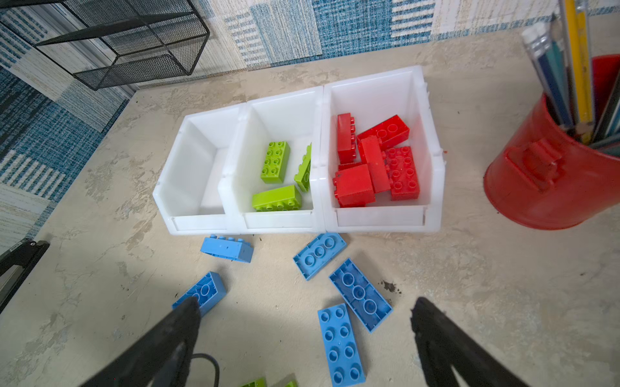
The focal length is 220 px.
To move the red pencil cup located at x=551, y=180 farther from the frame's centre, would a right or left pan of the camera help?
left
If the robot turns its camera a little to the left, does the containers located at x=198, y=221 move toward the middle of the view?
yes
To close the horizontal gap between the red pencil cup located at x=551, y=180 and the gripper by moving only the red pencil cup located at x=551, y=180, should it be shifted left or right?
left
